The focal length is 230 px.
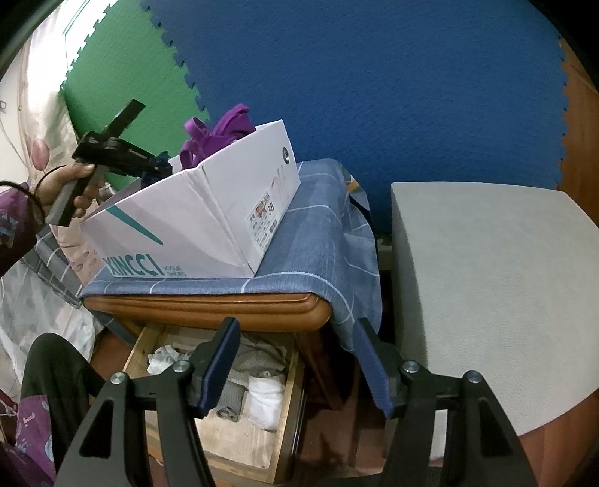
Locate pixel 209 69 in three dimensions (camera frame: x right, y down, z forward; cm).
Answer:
(-20.3, -45.2, 37.9)

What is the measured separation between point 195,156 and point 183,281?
0.439 ft

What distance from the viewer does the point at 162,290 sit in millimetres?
227

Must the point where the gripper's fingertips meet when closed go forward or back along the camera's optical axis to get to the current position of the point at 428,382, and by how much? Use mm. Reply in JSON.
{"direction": "back", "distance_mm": 69}

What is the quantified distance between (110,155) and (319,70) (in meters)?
0.415

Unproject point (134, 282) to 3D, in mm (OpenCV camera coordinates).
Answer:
(-219, 33, 258)

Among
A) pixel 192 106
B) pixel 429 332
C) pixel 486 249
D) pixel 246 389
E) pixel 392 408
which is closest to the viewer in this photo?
pixel 392 408

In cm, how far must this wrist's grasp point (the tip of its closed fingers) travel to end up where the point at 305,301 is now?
5.5

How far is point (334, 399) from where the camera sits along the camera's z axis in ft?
1.406

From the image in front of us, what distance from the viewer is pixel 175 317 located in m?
0.223

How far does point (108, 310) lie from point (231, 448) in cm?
29.3

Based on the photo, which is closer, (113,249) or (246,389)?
(113,249)

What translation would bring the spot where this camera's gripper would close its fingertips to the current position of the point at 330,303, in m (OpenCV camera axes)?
(0.030, 0.002, 0.064)

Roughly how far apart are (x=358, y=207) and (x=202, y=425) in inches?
20.51

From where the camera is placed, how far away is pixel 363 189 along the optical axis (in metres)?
0.517

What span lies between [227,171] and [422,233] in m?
0.229

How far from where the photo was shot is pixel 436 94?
1.009 ft

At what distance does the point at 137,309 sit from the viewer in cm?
24.2

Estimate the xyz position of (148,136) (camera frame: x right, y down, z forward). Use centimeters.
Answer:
(-46.7, -38.7, 54.6)

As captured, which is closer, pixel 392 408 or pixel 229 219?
pixel 392 408

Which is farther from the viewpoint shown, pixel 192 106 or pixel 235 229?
pixel 192 106

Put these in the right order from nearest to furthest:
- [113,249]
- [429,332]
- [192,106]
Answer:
1. [429,332]
2. [113,249]
3. [192,106]

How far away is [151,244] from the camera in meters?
0.211

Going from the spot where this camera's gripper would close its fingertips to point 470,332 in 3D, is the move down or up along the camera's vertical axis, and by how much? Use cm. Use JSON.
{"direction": "down", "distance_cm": 2.4}

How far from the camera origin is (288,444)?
22.3cm

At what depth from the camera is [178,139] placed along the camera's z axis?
0.540 metres

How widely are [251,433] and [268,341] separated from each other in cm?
16.2
